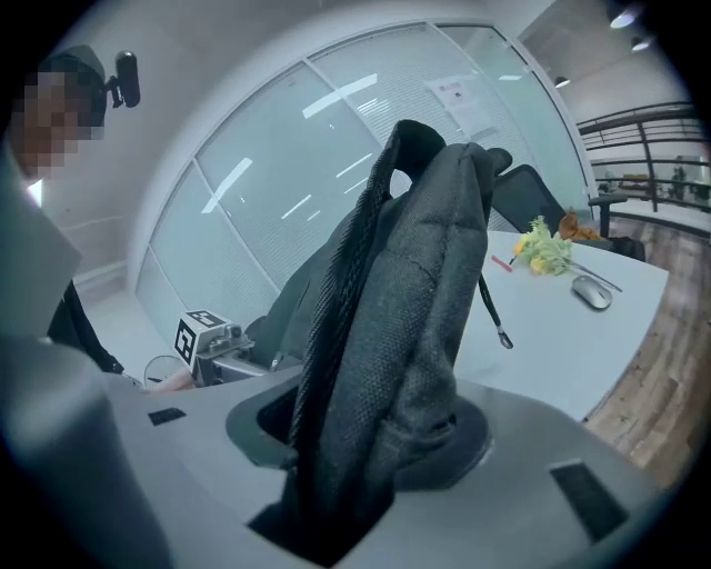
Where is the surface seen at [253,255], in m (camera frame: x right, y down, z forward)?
(-0.710, -0.196, 1.048)

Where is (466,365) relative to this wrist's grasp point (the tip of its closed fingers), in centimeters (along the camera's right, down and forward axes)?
(25.5, 13.2, 21.3)

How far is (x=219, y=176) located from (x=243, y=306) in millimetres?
993

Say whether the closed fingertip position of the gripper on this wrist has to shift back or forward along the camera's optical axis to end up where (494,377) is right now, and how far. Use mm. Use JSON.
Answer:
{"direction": "forward", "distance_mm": 145}

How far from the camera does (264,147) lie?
2.661 ft

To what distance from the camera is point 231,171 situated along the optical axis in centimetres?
85.8

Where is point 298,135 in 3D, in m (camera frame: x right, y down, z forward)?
(-0.353, -0.899, 0.790)

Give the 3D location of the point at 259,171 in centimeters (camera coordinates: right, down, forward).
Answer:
(-61.7, -71.0, 86.4)

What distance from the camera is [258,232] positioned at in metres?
0.997

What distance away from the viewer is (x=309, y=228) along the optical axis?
0.983m

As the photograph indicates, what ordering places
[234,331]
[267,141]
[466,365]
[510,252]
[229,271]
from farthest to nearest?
[229,271], [267,141], [510,252], [466,365], [234,331]

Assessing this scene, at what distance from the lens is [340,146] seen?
2.674ft

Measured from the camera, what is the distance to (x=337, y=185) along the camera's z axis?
89.4 centimetres

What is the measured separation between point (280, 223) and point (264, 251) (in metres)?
0.221

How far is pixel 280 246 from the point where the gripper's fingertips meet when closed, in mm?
1081

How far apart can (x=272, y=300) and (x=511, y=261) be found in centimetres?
136.0

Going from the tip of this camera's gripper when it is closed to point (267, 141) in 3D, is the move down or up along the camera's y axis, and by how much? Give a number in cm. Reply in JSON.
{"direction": "up", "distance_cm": 95.0}

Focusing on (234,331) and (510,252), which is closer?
(234,331)

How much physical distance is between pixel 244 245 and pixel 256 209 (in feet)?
0.849

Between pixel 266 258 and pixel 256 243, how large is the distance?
0.397ft

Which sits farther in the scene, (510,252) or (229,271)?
(229,271)

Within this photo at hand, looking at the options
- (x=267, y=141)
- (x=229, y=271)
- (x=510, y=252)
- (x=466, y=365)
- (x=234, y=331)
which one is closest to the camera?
(x=234, y=331)

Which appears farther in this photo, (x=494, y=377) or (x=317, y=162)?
(x=317, y=162)

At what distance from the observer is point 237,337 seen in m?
0.234

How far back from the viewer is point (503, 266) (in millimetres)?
470

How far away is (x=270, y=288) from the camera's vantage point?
3.685 ft

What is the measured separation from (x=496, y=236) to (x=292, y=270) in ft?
3.862
